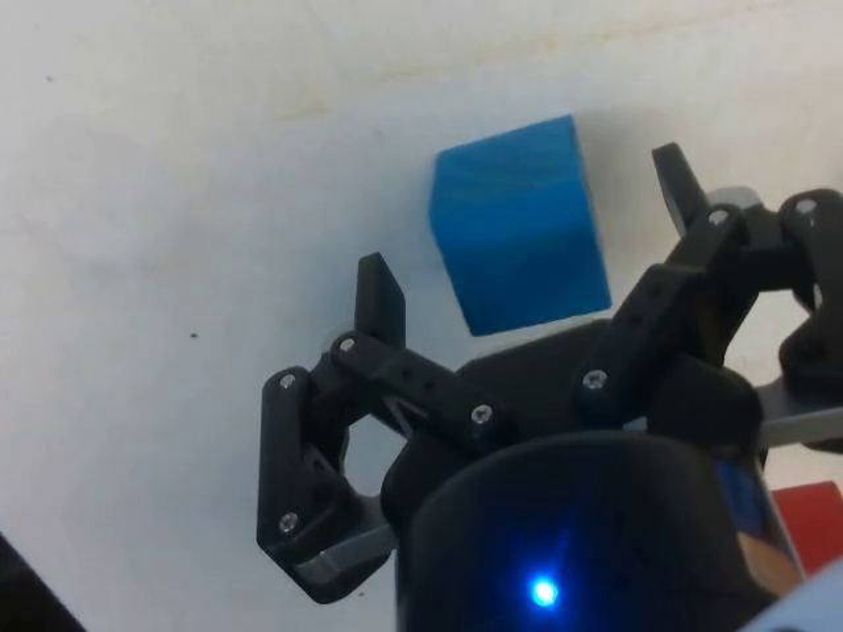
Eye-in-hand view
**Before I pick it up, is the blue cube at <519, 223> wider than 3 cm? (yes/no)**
Yes.

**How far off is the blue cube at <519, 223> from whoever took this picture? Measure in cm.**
24.3

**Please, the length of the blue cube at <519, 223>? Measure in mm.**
68

